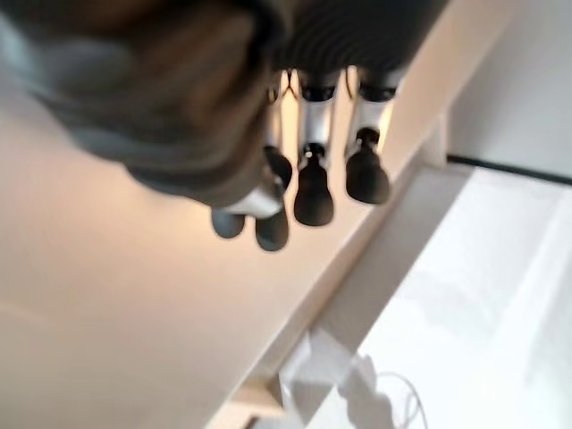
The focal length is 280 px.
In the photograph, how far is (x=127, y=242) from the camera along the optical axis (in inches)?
6.85

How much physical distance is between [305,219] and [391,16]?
0.247 feet

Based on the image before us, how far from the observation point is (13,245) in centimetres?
13.7

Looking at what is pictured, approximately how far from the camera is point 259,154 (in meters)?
0.072

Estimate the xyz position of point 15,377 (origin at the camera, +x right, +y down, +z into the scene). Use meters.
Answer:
(-0.142, 0.082, 0.152)

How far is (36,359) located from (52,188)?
0.326 feet

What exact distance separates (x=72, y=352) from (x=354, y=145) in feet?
0.656

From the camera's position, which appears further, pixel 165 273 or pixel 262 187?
pixel 165 273

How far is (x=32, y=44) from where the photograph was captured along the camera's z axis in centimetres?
3.6

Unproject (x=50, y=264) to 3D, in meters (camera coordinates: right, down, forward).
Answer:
(-0.119, 0.019, 0.151)

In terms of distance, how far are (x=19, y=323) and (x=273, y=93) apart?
173mm

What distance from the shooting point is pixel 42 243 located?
0.477 ft

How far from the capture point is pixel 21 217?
0.137 metres

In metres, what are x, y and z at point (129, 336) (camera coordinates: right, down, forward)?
(-0.099, 0.074, 0.194)

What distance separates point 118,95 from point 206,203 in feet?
0.120

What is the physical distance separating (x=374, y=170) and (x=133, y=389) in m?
0.223

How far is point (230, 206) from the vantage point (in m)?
0.083

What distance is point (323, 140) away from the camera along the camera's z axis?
0.421 ft

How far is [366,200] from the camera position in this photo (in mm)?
112

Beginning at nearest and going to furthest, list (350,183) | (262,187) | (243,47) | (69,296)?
(243,47), (262,187), (350,183), (69,296)

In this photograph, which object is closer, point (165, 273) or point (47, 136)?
point (47, 136)

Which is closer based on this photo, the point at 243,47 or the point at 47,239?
the point at 243,47

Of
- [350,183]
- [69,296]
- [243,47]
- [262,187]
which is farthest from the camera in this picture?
[69,296]
